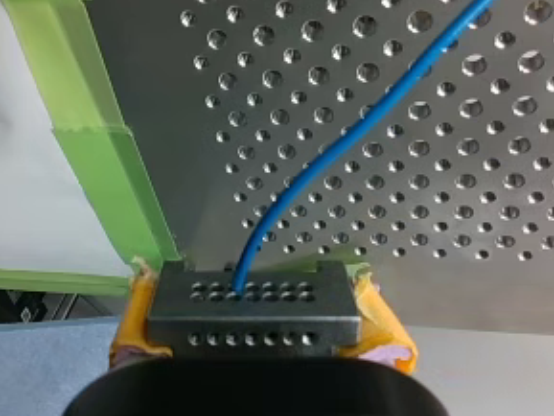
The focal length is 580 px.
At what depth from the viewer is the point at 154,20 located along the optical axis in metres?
0.24

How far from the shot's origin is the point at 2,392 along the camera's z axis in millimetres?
438

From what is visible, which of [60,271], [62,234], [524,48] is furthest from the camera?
[60,271]

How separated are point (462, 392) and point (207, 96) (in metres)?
0.54

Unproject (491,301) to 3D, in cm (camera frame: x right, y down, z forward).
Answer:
(12.0, 5.3, 33.1)

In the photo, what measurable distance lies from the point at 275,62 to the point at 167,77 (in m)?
0.05

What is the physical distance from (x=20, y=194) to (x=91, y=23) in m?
0.14

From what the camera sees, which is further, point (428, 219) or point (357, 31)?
point (428, 219)

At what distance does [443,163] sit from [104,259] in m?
0.22

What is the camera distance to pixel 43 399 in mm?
444

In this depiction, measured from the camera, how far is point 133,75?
0.861ft

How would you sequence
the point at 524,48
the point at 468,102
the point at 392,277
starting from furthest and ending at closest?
the point at 392,277, the point at 468,102, the point at 524,48

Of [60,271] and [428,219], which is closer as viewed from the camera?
[428,219]

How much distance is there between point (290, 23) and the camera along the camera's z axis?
0.23m

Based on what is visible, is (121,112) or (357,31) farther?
(121,112)

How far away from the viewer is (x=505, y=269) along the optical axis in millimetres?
310

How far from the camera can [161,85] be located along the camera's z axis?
264 millimetres

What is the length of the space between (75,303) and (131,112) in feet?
2.25

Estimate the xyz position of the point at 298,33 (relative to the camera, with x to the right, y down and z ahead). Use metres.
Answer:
(0.008, -0.070, 0.234)

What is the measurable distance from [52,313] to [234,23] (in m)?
0.79

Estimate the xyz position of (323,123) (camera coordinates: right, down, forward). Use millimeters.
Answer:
(21, -38, 263)

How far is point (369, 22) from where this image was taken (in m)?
0.23

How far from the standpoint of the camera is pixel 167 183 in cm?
30.9
